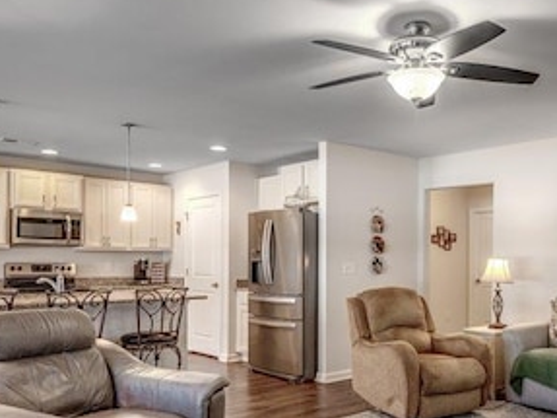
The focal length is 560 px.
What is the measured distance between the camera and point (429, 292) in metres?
6.82

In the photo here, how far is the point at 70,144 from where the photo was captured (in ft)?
22.1

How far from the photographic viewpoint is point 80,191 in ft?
25.3

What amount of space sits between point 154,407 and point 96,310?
85.6 inches

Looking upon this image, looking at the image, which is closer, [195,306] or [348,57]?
[348,57]

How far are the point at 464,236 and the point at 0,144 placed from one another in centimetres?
576

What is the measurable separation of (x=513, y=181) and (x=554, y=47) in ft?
9.15

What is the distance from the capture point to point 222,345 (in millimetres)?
7386

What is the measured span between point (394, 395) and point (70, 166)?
5.61 metres

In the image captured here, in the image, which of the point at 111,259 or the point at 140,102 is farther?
the point at 111,259

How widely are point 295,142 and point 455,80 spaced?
2553mm

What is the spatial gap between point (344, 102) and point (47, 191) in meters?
4.50

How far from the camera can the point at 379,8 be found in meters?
2.87

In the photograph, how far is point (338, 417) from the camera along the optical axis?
14.6 feet

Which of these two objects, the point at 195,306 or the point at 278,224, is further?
the point at 195,306

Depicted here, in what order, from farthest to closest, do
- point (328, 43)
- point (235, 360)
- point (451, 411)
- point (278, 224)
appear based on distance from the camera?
point (235, 360) → point (278, 224) → point (451, 411) → point (328, 43)

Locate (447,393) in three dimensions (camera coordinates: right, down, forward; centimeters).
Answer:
(132, 144, 416)

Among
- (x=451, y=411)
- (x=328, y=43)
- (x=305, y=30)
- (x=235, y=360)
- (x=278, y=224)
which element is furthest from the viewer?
(x=235, y=360)

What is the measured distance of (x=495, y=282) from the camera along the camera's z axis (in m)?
5.28

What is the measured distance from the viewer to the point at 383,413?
444 cm

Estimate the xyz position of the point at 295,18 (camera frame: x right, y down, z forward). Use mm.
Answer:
(113, -974, 3043)

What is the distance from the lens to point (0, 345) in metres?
3.01

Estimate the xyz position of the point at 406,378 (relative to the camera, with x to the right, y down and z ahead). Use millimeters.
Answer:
(975, 1279, 4081)
